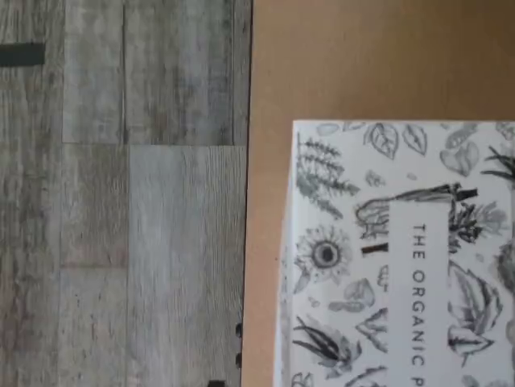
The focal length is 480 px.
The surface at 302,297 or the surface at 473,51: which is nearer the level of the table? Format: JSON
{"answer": "surface at 473,51"}
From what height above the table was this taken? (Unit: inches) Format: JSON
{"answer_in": 12.1}
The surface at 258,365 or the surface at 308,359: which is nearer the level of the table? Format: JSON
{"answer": "surface at 258,365"}
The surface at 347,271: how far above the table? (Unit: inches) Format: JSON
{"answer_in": 7.2}
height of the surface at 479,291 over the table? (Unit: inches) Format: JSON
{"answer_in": 7.4}
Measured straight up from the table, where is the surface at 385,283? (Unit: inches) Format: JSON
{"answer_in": 7.3}
